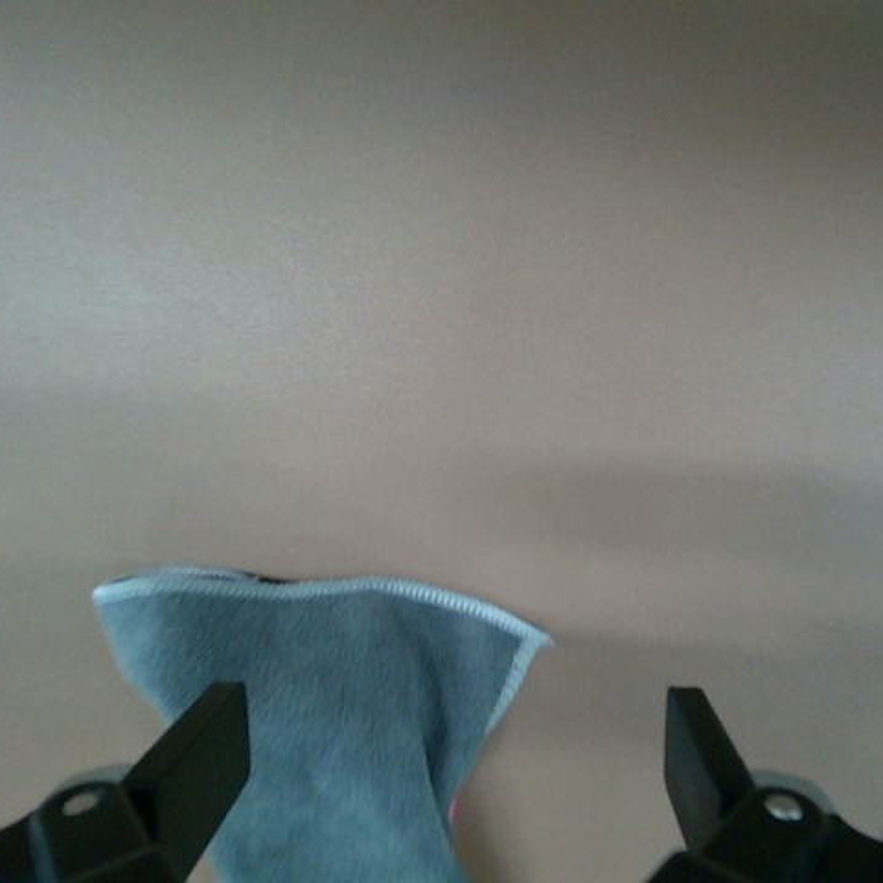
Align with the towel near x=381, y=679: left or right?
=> left
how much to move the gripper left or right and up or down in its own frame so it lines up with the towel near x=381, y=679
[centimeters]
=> left by 3.4cm, down by 3.4cm
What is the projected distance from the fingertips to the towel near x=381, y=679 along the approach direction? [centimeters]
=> 8.6cm
